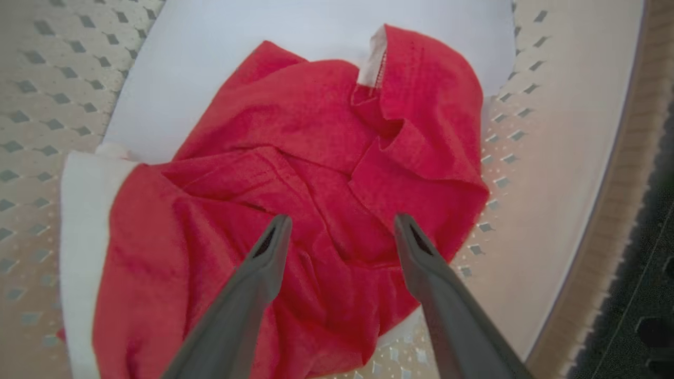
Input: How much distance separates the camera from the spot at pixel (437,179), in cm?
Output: Roughly 12.6 cm.
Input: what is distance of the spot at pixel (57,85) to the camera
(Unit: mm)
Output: It's 113 mm away.
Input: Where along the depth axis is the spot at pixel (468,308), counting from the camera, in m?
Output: It's roughly 0.064 m from the lens.
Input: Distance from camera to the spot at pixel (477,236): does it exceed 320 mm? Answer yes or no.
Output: No
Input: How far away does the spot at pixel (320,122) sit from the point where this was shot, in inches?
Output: 5.2 in from the camera.
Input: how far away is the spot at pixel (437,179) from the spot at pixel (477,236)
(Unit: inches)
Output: Best guess: 1.5 in.
